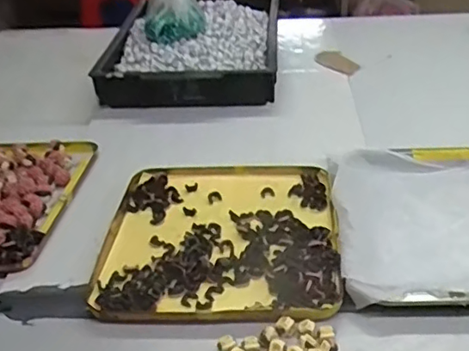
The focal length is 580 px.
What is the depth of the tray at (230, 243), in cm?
61.5
